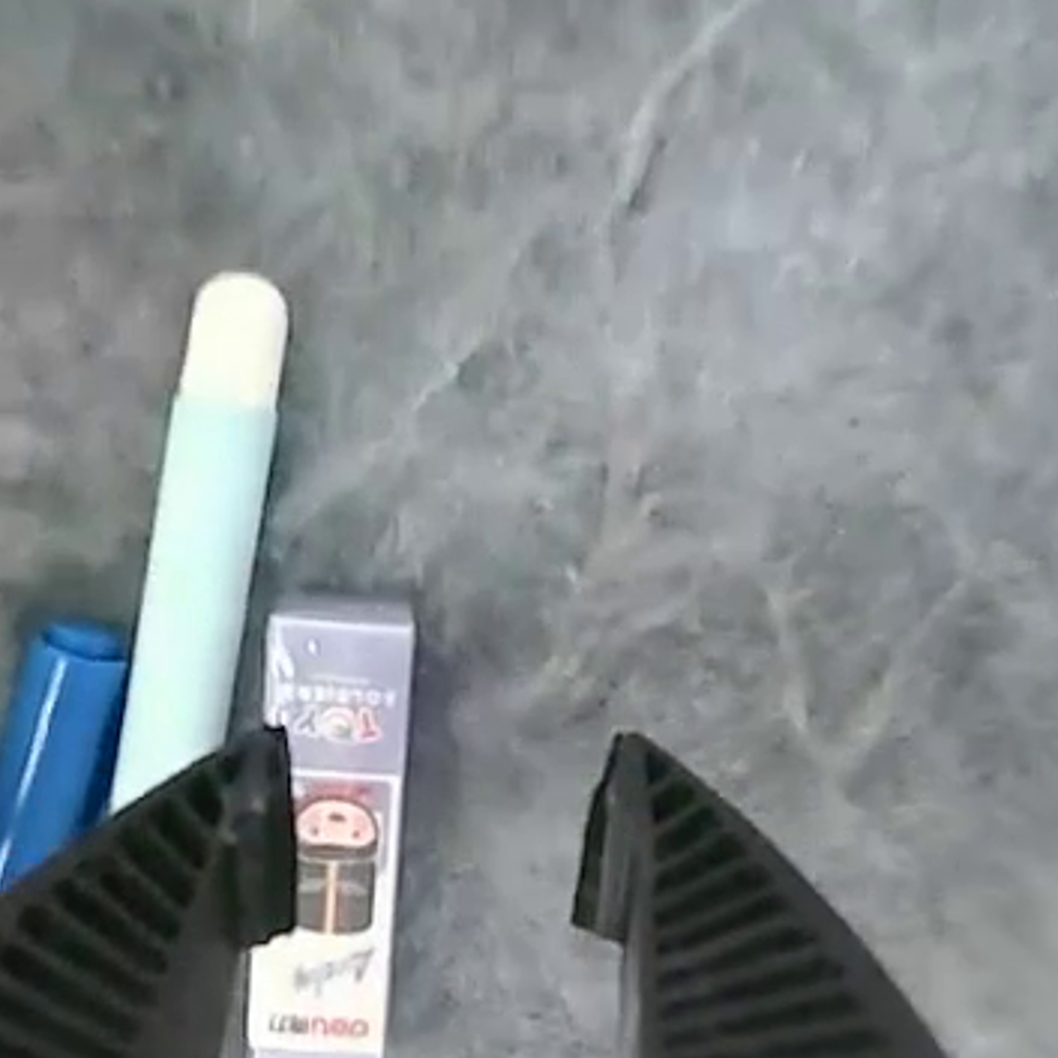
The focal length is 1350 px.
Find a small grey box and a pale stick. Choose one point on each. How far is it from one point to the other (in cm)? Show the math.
Small grey box: at (331, 963), depth ~ 15.2 cm
Pale stick: at (208, 529), depth ~ 15.2 cm
Offset in the image plane ~ 5.1 cm
Depth offset = 15.2 - 15.2 = 0.0 cm
Straight-line distance = sqrt(offset in the image plane**2 + depth offset**2) = sqrt(5.1**2 + 0.0**2) = 5.1 cm
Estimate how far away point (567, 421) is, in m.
0.16
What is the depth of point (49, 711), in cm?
15.6
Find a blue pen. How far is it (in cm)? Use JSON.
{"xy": [40, 753], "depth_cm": 15.7}
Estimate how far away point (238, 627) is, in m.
0.16
